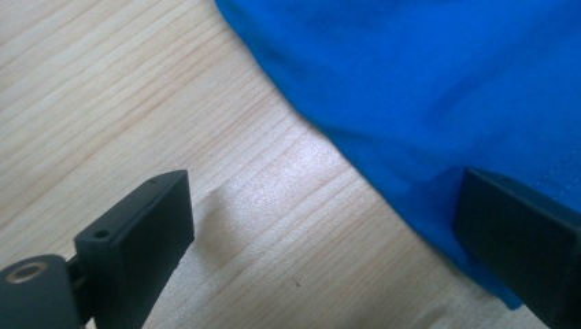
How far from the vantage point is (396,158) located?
0.105 metres

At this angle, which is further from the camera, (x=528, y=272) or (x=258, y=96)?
(x=258, y=96)

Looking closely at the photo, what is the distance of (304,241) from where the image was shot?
10.3 centimetres

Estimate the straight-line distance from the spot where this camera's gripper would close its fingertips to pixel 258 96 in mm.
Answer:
41

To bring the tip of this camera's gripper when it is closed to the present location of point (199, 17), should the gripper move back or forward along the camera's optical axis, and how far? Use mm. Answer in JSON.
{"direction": "forward", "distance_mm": 18}

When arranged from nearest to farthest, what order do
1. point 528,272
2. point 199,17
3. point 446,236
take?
point 528,272 < point 446,236 < point 199,17

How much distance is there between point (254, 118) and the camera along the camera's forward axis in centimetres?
11.6

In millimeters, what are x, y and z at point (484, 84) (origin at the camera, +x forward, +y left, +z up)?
(111, -73, 30)

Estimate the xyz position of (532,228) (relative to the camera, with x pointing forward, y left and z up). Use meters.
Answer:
(0.063, -0.052, -0.014)

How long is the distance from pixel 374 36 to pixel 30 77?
0.482 feet

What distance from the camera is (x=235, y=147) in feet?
0.371

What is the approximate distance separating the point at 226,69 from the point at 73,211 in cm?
8.1

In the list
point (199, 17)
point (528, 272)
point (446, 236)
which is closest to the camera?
point (528, 272)

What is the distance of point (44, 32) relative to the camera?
13.3cm

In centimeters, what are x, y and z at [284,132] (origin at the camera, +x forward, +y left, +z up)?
(11.4, 0.2, 1.2)

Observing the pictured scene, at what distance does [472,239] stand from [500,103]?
0.191 ft

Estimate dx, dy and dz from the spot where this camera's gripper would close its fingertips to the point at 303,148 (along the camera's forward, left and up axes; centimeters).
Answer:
(-0.1, 0.5, 1.2)

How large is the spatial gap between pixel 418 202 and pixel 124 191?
0.353ft

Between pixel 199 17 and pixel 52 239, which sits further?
pixel 199 17

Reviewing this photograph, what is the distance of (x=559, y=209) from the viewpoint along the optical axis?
63 mm

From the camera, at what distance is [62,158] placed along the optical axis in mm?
116

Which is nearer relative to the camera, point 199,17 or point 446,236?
point 446,236

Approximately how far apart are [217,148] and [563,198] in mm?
113

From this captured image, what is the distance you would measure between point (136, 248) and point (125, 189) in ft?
0.193

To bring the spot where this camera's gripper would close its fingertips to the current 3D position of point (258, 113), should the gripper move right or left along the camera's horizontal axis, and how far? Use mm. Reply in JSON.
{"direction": "left", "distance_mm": 23}

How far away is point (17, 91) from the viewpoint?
0.126 metres

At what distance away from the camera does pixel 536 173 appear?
0.295 ft
